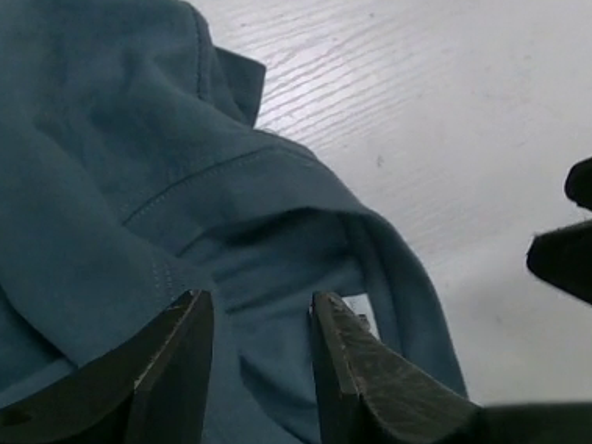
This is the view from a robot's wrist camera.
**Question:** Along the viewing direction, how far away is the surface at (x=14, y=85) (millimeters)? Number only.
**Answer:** 203

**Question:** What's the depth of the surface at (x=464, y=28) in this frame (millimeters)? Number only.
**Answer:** 300

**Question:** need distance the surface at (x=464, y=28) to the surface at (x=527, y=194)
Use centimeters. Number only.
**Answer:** 8.6

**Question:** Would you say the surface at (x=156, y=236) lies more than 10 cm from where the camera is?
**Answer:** yes

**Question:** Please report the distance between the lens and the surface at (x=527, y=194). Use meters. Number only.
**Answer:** 0.291

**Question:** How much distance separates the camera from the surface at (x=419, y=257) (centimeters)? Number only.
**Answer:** 27.4

